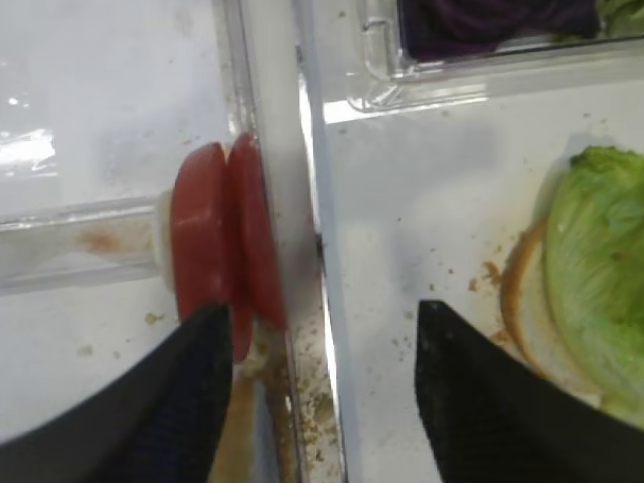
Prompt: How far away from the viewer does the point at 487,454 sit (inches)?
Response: It's about 3.1 inches away.

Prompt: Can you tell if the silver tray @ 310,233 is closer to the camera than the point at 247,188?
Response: no

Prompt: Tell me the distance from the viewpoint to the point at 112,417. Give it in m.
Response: It's roughly 0.073 metres from the lens.

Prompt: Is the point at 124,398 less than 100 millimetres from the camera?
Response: yes

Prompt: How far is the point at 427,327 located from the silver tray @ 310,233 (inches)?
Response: About 5.6 inches, straight-line.

